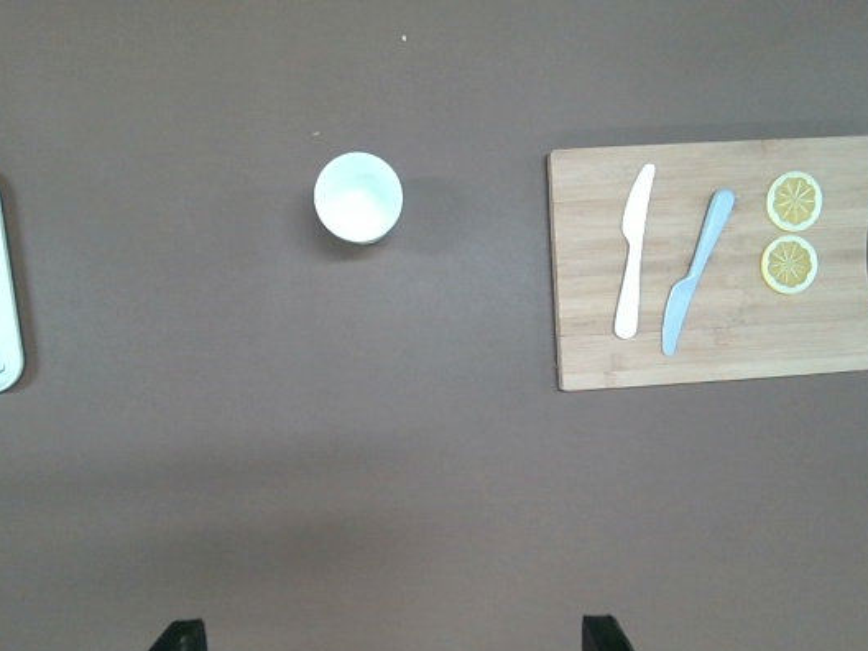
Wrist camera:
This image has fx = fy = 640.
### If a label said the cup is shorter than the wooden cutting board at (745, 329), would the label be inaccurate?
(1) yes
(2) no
(2)

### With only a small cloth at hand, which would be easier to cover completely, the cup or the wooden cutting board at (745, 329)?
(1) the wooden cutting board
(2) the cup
(2)

